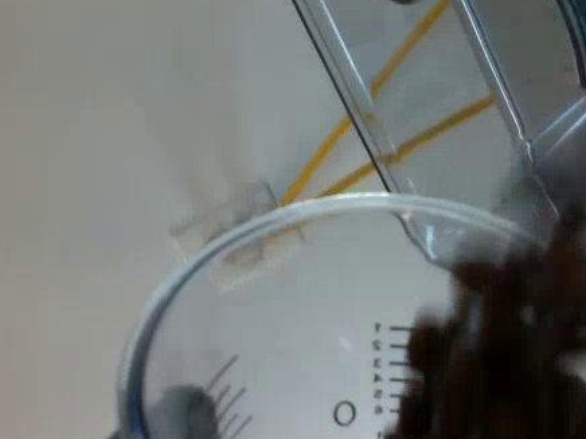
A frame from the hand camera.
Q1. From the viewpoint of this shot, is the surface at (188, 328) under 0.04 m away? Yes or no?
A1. no

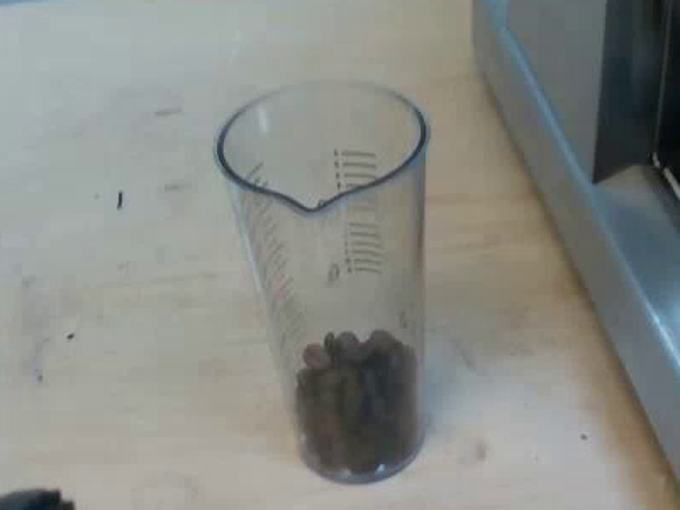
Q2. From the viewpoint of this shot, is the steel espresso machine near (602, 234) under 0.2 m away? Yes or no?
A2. no

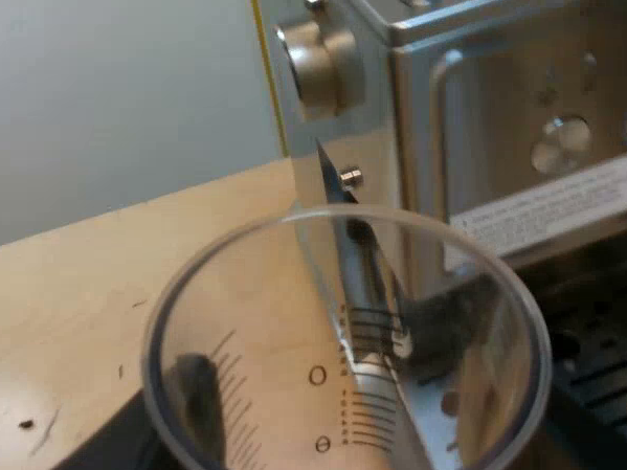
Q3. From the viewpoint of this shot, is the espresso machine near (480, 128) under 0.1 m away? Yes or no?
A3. no

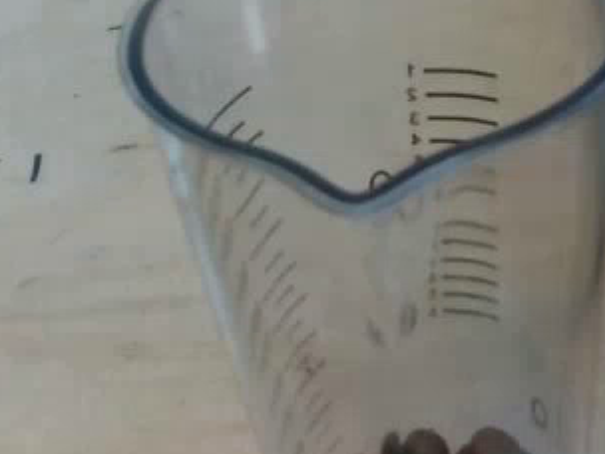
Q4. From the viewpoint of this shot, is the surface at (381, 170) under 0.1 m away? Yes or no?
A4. no

